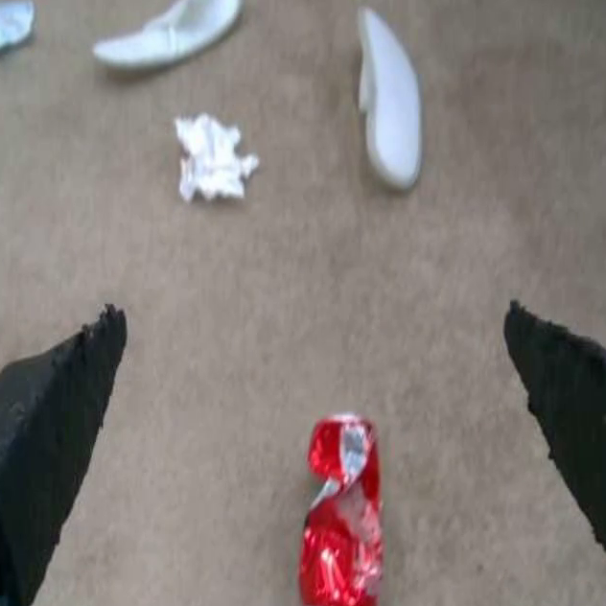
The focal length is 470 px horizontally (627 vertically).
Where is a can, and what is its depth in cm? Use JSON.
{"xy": [342, 518], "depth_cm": 34.6}
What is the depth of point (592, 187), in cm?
59.0
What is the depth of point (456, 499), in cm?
41.0
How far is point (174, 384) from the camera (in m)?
0.470
